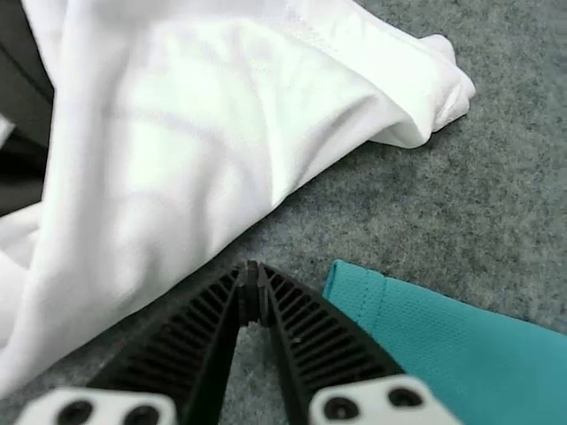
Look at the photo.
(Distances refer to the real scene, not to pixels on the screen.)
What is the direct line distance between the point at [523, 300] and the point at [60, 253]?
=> Measured in 3D, the distance from the point at [523, 300] to the point at [60, 253] is 164 mm.
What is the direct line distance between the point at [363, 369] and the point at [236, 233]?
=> Measured in 3D, the distance from the point at [363, 369] to the point at [236, 233] is 71 mm.
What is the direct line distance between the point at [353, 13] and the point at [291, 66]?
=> Measured in 3D, the distance from the point at [353, 13] to the point at [291, 66] is 44 mm.
